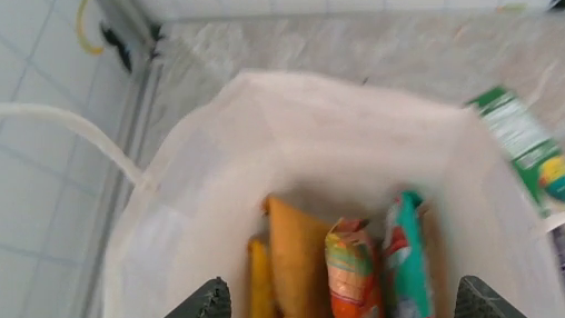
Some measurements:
For someone behind the camera facing the same way, is the green packet located at x=557, y=187 on their left-hand side? Answer in JSON.
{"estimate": "no"}
Which way should the camera turn, right or left, for the green packet located at x=557, y=187 to still be visible after whatever is at the centre of the current view has left the frame? Answer in JSON.
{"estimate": "right"}
